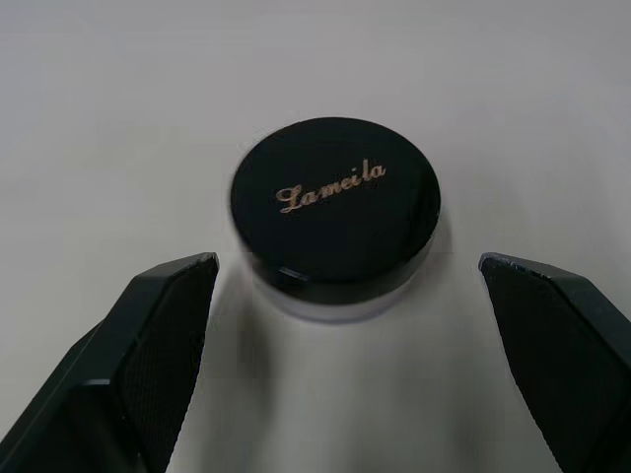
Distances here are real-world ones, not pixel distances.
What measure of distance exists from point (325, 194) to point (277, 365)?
0.046 metres

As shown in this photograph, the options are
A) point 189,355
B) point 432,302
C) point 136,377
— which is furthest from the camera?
point 432,302

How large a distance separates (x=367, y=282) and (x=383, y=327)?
0.081ft

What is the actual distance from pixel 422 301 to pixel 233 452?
2.40 inches

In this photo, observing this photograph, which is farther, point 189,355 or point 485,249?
point 485,249

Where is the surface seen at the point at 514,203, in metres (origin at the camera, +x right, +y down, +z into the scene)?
(0.061, -0.009, 0.119)

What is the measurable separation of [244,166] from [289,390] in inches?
2.30

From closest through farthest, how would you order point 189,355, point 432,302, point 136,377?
point 136,377 < point 189,355 < point 432,302

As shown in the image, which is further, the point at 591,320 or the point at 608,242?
the point at 608,242

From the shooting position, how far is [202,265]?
0.084 meters

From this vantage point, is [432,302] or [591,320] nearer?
[591,320]

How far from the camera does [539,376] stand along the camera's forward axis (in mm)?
73

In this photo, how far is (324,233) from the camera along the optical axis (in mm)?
90

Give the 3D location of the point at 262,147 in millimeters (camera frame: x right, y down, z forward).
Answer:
(-14, -23, 102)

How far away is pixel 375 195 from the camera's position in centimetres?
9.4

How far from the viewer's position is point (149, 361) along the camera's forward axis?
0.204ft

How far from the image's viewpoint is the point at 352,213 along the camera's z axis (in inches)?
3.62

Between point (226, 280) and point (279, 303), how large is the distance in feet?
0.059

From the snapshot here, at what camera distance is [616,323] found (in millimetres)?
61

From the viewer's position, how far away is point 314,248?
0.088 meters

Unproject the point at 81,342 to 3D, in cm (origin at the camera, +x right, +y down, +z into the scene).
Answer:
(-3.8, 1.8, 6.3)

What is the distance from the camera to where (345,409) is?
0.316ft

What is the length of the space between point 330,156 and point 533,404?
0.230 ft
